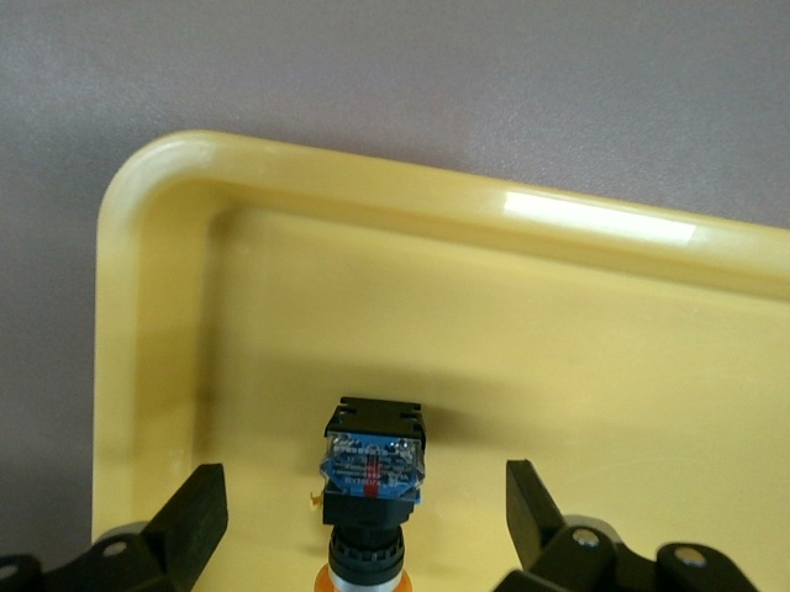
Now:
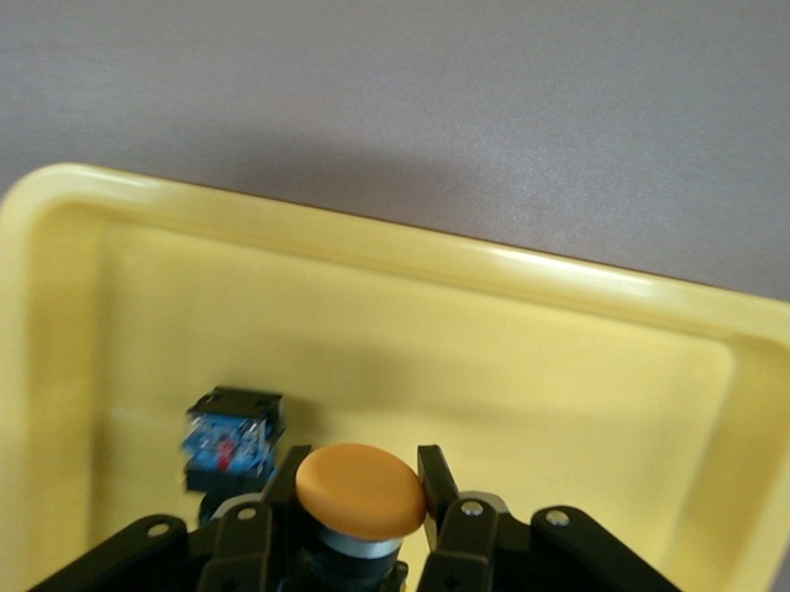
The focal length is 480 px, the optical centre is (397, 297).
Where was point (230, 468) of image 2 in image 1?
[379, 494]
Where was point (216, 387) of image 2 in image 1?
[343, 399]
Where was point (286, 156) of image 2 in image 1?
[434, 125]
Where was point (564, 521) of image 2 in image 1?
on the gripper
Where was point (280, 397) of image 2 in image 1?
[419, 407]
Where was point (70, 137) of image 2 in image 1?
[174, 111]
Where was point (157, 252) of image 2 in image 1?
[274, 244]
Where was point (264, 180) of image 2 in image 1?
[406, 155]
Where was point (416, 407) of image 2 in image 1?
[577, 415]
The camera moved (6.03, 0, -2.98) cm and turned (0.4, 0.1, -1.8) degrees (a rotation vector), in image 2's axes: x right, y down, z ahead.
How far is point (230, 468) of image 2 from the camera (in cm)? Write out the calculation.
Same point in image 1: (379, 494)
Lens distortion: small
With the camera's turn undone = (379, 494) rotated by (-0.4, -0.1, 1.8) degrees = (372, 497)
Disparity in x = 372 − 230 = 142 px
Pixels from centre = 372 − 397 = -25 px
Depth = (focal length × move right − pixels from centre × move ahead) / disparity = (480 × 6.03 − (-25) × (-2.98)) / 142 = (2894.4 − 74.5) / 142 = 2819.9 / 142 = 19.9 cm
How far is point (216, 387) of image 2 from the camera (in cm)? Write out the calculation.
Same point in image 1: (343, 399)
Lens distortion: small
With the camera's turn undone = (343, 399) rotated by (-0.4, -0.1, 1.8) degrees = (339, 401)
Disparity in x = 339 − 216 = 123 px
Pixels from centre = 339 − 397 = -58 px
Depth = (focal length × move right − pixels from centre × move ahead) / disparity = (480 × 6.03 − (-58) × (-2.98)) / 123 = (2894.4 − 172.84) / 123 = 2721.56 / 123 = 22.1 cm
